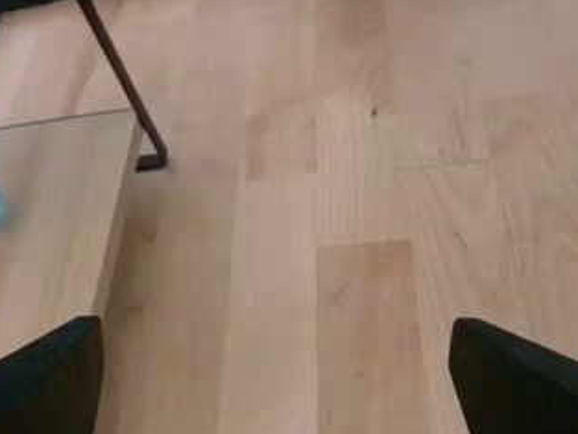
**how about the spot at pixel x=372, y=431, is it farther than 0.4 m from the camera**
no

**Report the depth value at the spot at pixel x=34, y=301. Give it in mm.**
276 mm

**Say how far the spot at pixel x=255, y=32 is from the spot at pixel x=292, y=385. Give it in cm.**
26.3 cm

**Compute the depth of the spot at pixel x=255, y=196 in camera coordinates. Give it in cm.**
34.6 cm

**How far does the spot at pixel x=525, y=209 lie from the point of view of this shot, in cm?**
31.1 cm

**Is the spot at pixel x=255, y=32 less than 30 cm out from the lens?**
no

